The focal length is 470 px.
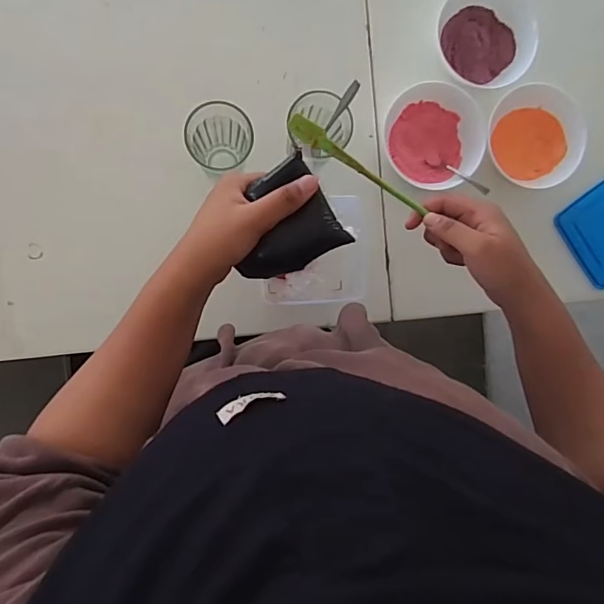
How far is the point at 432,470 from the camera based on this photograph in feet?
0.717

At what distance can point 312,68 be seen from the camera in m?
0.682

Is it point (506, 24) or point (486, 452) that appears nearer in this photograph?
point (486, 452)

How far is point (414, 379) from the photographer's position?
1.027 ft

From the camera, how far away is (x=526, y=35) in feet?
2.240

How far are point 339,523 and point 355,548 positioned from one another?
0.013 metres

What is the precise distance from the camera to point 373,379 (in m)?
0.300

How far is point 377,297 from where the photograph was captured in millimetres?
703

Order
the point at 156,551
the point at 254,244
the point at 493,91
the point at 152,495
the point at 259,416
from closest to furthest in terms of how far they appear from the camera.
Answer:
the point at 156,551 → the point at 152,495 → the point at 259,416 → the point at 254,244 → the point at 493,91

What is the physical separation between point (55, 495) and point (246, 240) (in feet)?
0.729

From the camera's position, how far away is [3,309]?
62.7cm

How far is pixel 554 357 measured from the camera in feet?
1.307

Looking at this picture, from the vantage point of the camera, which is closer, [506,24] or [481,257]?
[481,257]

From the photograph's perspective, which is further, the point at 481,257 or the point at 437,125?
the point at 437,125

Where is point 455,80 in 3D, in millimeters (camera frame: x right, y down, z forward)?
(219, -315, 669)

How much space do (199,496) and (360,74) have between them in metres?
0.648

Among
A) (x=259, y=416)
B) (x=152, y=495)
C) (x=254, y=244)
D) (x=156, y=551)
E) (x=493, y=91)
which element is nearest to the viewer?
(x=156, y=551)

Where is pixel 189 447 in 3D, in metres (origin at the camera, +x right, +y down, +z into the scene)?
(-0.062, 0.080, 0.256)

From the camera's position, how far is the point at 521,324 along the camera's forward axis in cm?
40.7

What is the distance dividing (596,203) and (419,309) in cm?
32.9

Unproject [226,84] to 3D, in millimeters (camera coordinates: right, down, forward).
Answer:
(-106, -305, 660)

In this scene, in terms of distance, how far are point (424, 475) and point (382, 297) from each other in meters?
0.500

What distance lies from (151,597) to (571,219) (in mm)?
765
